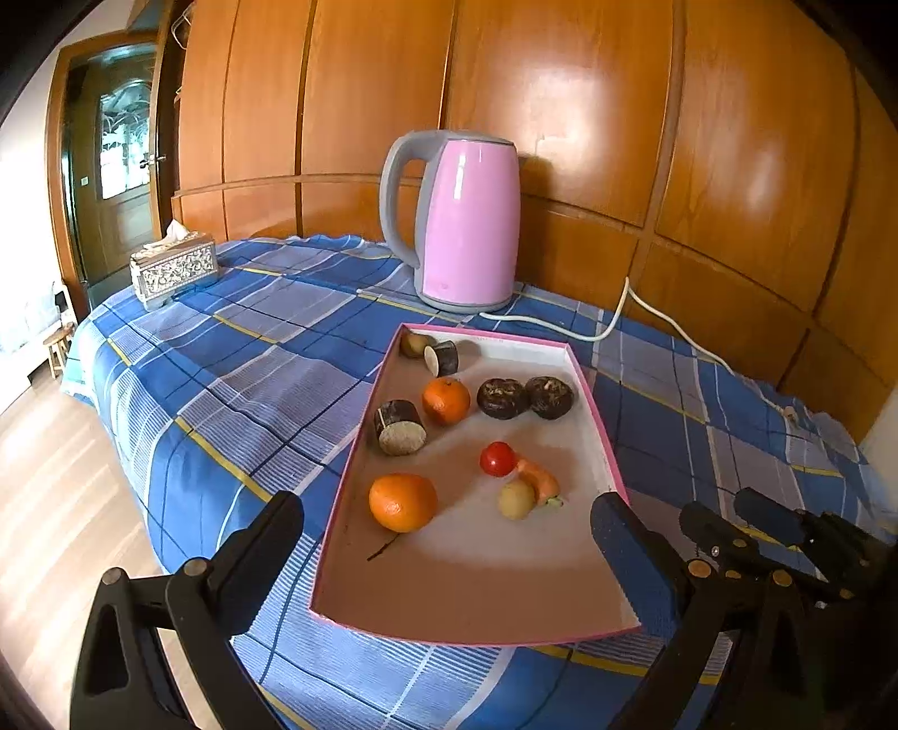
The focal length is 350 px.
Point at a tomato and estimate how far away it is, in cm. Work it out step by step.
Location: (498, 459)
Edges: (483, 472), (512, 448)
Apparent size = √((512 - 483)² + (472 - 448)²) = 38 px
True size ≈ 2.6 cm
Distance from the camera = focal length · true size / apparent size = 350 · 2.6 / 38 = 23.9 cm
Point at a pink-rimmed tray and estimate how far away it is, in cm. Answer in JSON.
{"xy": [604, 451], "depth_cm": 24.3}
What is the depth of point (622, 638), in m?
0.152
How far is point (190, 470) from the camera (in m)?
0.221
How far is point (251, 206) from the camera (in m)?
0.761
